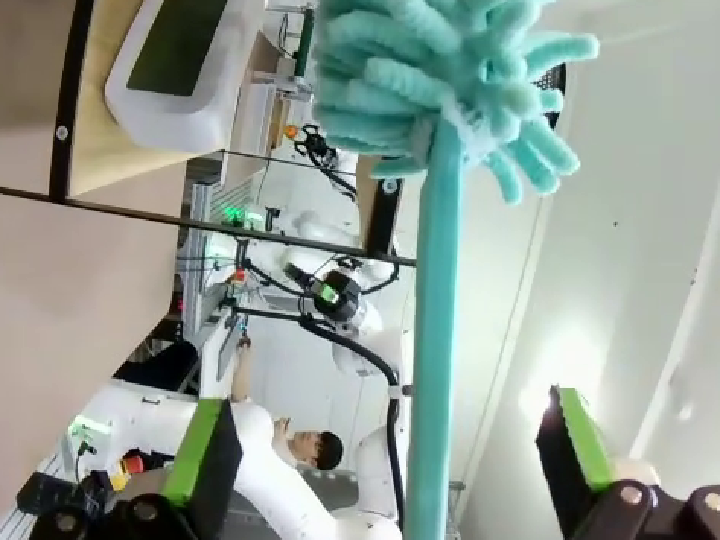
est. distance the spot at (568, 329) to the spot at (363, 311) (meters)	2.46
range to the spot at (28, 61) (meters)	0.42
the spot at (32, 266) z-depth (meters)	0.52
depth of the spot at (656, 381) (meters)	2.22
